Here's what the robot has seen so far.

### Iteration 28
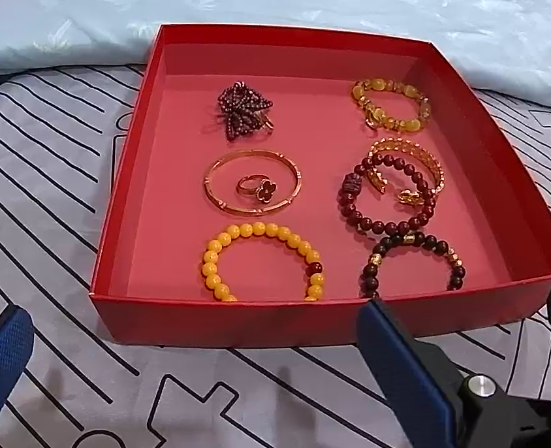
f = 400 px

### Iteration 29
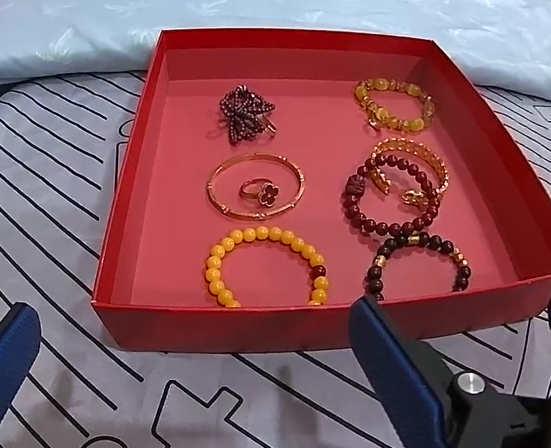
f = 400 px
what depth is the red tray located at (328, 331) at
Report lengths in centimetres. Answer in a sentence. The red tray located at (328, 331) lies at roughly 16.8 cm from the camera.
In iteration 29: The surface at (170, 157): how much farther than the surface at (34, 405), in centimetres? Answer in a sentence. The front-to-back separation from the surface at (34, 405) back to the surface at (170, 157) is 11.0 cm.
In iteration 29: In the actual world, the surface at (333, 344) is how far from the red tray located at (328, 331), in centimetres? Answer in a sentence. The surface at (333, 344) and the red tray located at (328, 331) sit about 1.9 cm from each other.
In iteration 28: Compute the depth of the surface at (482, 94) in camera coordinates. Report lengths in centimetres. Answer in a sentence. The depth of the surface at (482, 94) is 36.5 cm.
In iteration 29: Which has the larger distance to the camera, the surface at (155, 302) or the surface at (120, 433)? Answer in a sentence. Of the pair the surface at (155, 302) and the surface at (120, 433), the one farther out is the surface at (155, 302).
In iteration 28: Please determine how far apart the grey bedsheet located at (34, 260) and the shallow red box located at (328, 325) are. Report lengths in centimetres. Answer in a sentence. The vector from the grey bedsheet located at (34, 260) to the shallow red box located at (328, 325) has a length of 16.1 cm.
